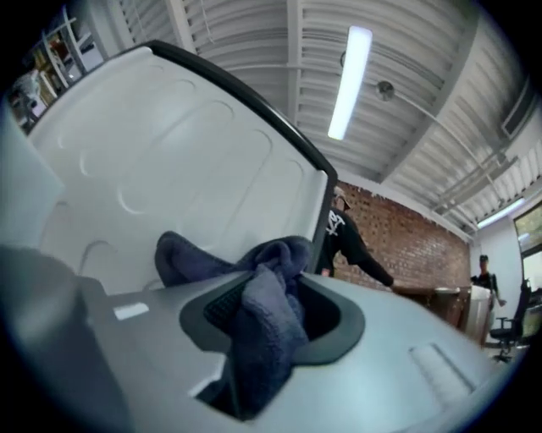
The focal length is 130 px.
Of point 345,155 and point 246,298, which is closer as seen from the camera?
point 246,298

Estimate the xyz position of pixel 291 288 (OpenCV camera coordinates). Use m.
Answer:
(0.016, 0.063, 0.093)

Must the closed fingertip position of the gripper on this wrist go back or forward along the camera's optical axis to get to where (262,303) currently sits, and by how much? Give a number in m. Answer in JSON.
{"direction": "back", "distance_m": 0.031}

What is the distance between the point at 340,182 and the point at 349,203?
1.188 ft

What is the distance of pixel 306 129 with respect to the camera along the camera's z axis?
1.678 metres

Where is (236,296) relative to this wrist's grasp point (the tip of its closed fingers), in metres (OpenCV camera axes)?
(-0.019, 0.009, -0.026)

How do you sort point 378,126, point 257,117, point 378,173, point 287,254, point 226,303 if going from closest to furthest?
point 226,303 < point 287,254 < point 257,117 < point 378,126 < point 378,173

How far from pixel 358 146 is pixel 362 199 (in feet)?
2.588

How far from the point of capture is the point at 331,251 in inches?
27.45

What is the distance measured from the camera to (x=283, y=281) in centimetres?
9.3

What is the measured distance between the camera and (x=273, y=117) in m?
0.153

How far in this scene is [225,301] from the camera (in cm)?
7.0

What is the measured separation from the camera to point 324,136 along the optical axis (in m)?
1.662

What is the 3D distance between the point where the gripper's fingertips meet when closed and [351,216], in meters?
1.778

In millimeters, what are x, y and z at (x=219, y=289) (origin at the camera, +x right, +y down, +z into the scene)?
(-34, 51, 71)

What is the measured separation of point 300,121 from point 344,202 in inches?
54.75

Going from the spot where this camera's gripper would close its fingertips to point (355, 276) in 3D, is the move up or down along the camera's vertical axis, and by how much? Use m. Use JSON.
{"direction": "down", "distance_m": 0.711}

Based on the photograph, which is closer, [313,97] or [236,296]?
[236,296]

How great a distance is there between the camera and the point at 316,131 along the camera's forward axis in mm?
1642

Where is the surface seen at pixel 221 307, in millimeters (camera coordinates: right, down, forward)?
(-33, 62, 67)

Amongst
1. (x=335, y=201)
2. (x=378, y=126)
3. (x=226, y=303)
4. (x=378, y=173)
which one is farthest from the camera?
(x=378, y=173)

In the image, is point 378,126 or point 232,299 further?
point 378,126

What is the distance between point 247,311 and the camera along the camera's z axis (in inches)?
3.01

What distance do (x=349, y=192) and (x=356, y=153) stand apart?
65.0 cm

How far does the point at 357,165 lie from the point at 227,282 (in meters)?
2.421

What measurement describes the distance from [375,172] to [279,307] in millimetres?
2547

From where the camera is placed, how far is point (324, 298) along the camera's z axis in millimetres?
68
